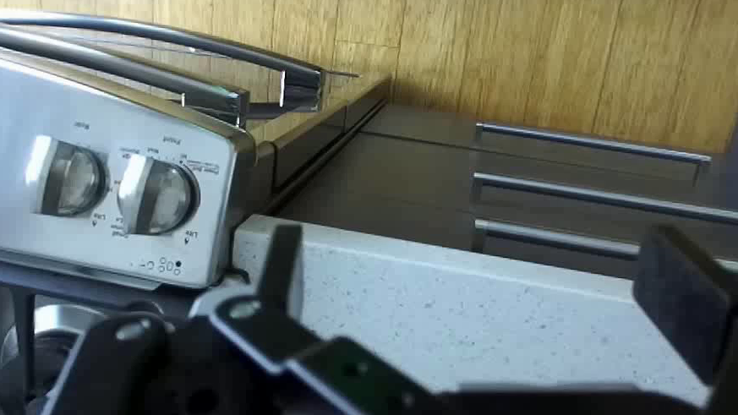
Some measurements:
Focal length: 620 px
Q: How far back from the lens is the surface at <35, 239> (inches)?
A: 17.5 in
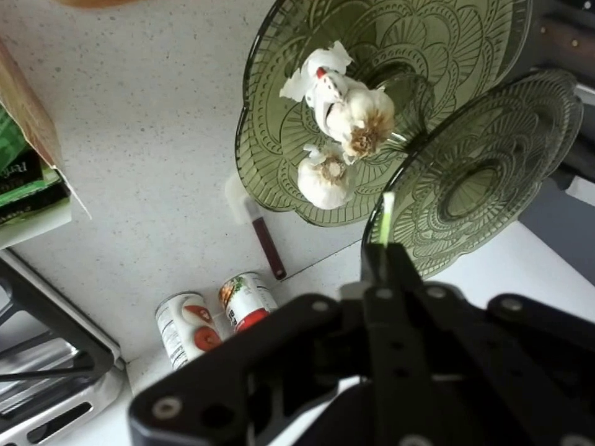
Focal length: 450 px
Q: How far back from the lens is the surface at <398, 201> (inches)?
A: 12.9 in
